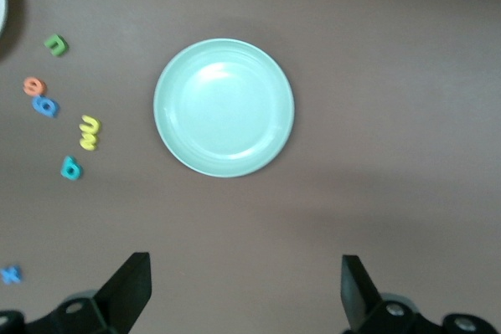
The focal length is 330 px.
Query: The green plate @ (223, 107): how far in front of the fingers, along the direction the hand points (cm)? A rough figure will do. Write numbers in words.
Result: thirty-three centimetres
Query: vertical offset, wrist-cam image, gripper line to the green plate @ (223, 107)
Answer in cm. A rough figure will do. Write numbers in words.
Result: up eight centimetres
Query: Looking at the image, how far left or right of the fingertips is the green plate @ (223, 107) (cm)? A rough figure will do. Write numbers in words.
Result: left six centimetres
